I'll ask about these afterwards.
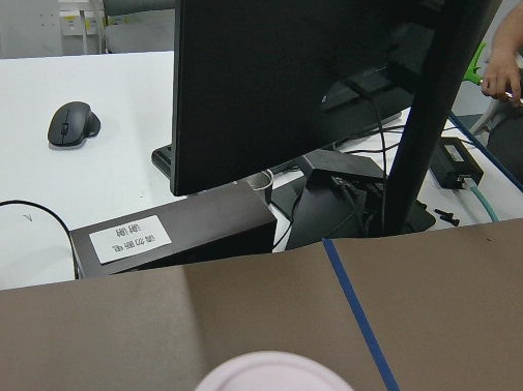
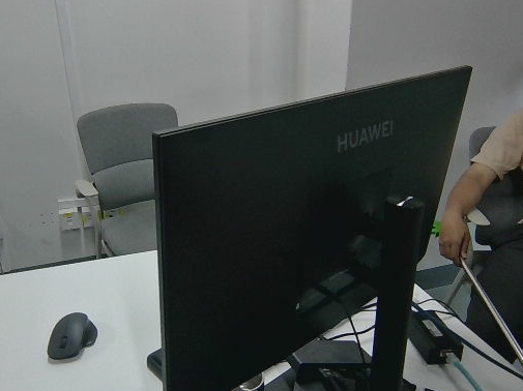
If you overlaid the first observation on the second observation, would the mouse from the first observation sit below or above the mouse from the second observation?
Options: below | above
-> above
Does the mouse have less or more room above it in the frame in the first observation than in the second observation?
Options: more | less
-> less
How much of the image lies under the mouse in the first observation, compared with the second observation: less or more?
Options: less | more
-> more
